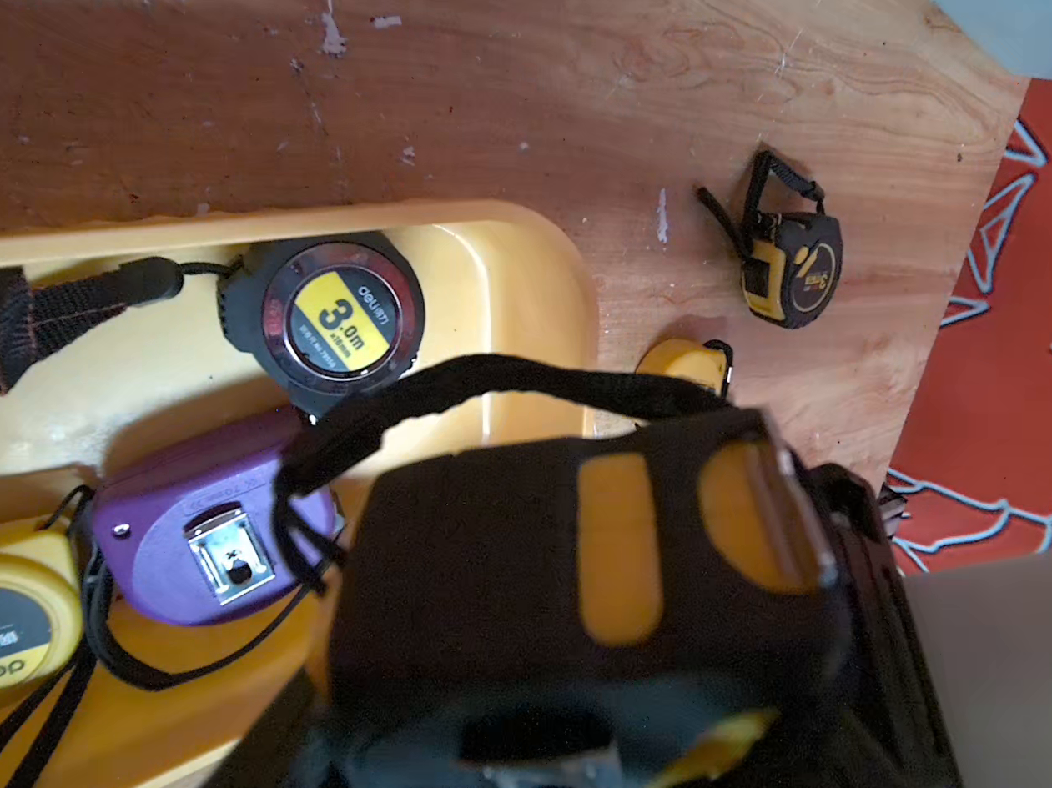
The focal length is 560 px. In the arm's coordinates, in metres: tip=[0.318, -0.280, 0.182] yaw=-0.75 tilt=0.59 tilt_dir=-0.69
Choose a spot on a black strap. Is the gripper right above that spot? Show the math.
Black strap: at (0, 325)
Spot straight below the gripper: (339, 359)
Error right in the picture: about -0.080 m
Error up in the picture: about 0.028 m
Picture right, in the arm's axes = (cos(yaw), sin(yaw)) = (cos(-0.75), sin(-0.75)) = (0.732, -0.682)
Picture up, in the arm's axes = (-sin(yaw), cos(yaw)) = (0.682, 0.732)
Move = error right * picture right + error up * picture up = -0.080 * (0.732, -0.682) + 0.028 * (0.682, 0.732) = (-0.039, 0.075) m
Goal = tip + move = (0.318, -0.280) + (-0.039, 0.075) = (0.279, -0.205) m
Length of the move = sqrt((-0.039)^2 + 0.075^2) = 0.085 m
Lined up (within 0.02 m)? 0.085 >= 0.02, so no
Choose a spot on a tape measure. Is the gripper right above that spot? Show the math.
Tape measure: at (322, 301)
Spot straight below the gripper: (339, 359)
Error right in the picture: about -0.002 m
Error up in the picture: about 0.020 m
Picture right, in the arm's axes = (cos(yaw), sin(yaw)) = (cos(-0.75), sin(-0.75)) = (0.732, -0.682)
Picture up, in the arm's axes = (-sin(yaw), cos(yaw)) = (0.682, 0.732)
Move = error right * picture right + error up * picture up = -0.002 * (0.732, -0.682) + 0.020 * (0.682, 0.732) = (0.012, 0.016) m
Goal = tip + move = (0.318, -0.280) + (0.012, 0.016) = (0.330, -0.264) m
Length of the move = sqrt(0.012^2 + 0.016^2) = 0.02000 m
Lined up (within 0.02 m)? 0.02000 >= 0.02, so no
